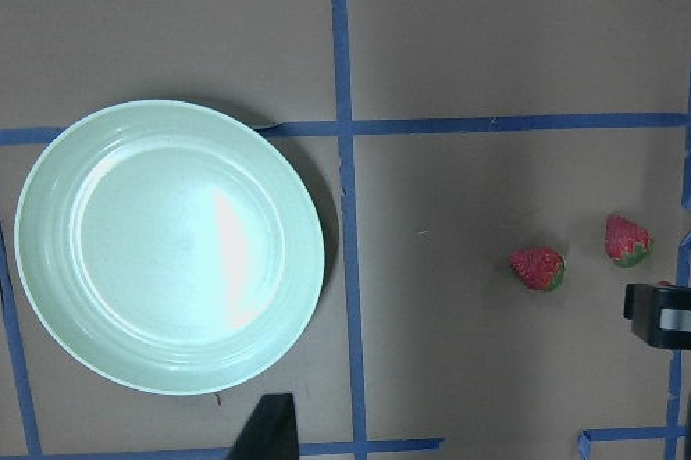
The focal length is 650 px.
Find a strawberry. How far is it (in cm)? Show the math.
Pixel: (538, 266)
Edges: (512, 268), (563, 268)
Size in the image = 563 - 512 = 51 px
Actual size ≈ 3.5 cm
Distance from the camera = focal length · actual size / size in the image = 650 · 3.5 / 51 = 44.6 cm
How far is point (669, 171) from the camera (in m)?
0.454
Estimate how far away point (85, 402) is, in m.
0.471
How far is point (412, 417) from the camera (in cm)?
48.7
